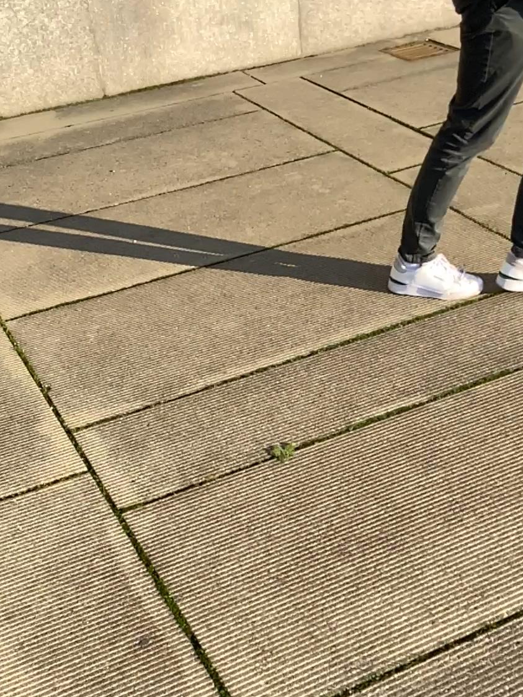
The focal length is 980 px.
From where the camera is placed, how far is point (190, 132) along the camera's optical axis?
4.80 meters

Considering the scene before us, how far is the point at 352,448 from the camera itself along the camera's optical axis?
2447 mm

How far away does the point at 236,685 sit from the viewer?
1806 millimetres

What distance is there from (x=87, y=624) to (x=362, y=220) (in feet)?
6.90

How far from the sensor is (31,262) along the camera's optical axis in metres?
3.61

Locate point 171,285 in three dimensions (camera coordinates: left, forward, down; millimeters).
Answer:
(306, 3367, -211)

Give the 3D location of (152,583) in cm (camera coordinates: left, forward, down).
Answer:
(23, 203, 49)

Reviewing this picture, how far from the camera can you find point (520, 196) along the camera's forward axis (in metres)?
3.02

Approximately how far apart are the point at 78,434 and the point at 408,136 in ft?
8.08

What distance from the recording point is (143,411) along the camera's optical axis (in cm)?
268

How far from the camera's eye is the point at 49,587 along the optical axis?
2086mm

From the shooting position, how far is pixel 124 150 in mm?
4614

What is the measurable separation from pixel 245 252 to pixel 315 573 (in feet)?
5.57

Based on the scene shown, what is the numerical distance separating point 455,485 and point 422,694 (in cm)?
64

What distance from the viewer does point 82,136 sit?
4.91 meters

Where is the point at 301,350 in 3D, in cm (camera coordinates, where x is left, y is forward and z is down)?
(-12, 290, 1)
